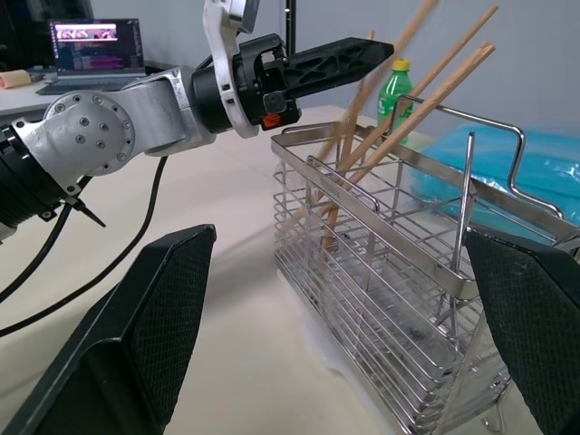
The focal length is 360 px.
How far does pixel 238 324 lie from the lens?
1.014ft

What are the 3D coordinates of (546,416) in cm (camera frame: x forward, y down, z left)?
(6.8, 3.8, -5.0)

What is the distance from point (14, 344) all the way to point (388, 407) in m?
0.292

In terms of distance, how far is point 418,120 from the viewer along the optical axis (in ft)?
0.723

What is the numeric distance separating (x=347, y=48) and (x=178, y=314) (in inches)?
8.38

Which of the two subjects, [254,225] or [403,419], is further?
[254,225]

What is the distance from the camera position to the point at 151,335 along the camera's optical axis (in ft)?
0.207

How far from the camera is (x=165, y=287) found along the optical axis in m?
0.069

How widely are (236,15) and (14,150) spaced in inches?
6.37

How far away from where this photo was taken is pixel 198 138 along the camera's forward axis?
0.267 metres

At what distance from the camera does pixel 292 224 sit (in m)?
0.307

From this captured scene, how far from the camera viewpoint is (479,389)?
209 millimetres

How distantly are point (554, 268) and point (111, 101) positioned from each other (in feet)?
0.821

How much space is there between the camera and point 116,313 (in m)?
0.060

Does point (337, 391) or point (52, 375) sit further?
point (337, 391)

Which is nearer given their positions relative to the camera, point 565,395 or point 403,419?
point 565,395

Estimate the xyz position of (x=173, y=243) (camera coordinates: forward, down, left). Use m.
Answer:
(0.078, 0.006, 0.025)

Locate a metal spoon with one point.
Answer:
(464,204)
